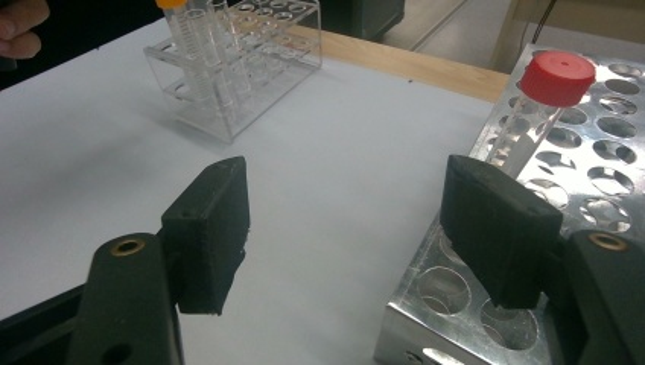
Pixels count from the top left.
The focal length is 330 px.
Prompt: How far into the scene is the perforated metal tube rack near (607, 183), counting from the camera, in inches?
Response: 6.1 inches

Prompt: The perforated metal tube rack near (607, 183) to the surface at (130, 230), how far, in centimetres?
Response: 29.2 centimetres

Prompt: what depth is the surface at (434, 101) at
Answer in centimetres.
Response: 33.0 centimetres

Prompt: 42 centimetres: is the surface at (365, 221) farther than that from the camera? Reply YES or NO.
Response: NO

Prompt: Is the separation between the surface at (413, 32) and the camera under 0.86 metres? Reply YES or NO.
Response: NO

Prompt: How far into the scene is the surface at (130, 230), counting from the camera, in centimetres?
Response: 24.1 centimetres

